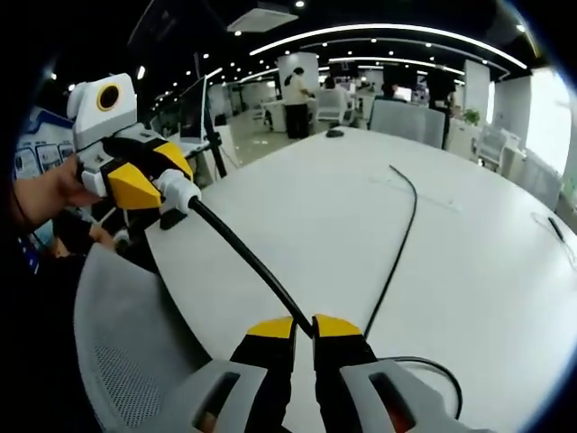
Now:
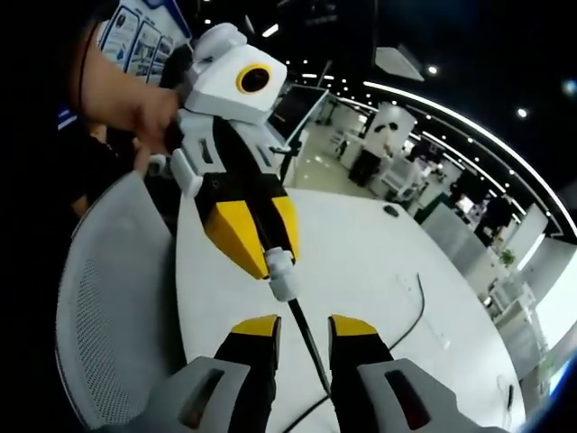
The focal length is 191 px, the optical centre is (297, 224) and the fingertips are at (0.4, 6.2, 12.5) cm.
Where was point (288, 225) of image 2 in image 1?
[171, 157]
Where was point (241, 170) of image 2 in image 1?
[126, 151]
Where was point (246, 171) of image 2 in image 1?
[131, 149]
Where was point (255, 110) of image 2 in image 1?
[125, 114]
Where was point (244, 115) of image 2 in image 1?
[120, 123]
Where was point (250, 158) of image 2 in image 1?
[133, 142]
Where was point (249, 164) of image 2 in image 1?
[133, 145]
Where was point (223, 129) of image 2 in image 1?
[110, 142]
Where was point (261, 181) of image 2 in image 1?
[145, 148]
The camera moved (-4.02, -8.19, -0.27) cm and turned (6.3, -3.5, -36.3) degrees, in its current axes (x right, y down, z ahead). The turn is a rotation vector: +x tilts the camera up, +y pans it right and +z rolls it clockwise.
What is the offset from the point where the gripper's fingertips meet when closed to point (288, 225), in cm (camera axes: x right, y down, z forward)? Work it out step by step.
Match in image 1: (171, 157)
Lens distortion: too large to triangulate
Depth ≈ 13.2 cm
Right of the camera = (x - centre x) * depth / focal length = (288 - 297) * 13.2 / 191 = -0.6 cm
Down from the camera = (y - centre y) * depth / focal length = (225 - 224) * 13.2 / 191 = 0.1 cm
From the fingertips = (right, down, depth) - fingertips = (-0.6, 0.1, 13.2) - (0.4, 6.2, 12.5) = (-1.0, -6.1, 0.7) cm
Is that point where the fingertips would close? no
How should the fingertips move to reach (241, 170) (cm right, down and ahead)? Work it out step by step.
Match in image 1: (126, 151)
Lens distortion: too large to triangulate
Depth ≈ 14.2 cm
Right of the camera ≈ -4.4 cm
Down from the camera ≈ -4.3 cm
From the fingertips = (right, down, depth) - fingertips = (-4.4, -4.3, 14.2) - (0.4, 6.2, 12.5) = (-4.8, -10.5, 1.7) cm
Is that point where the fingertips would close? no
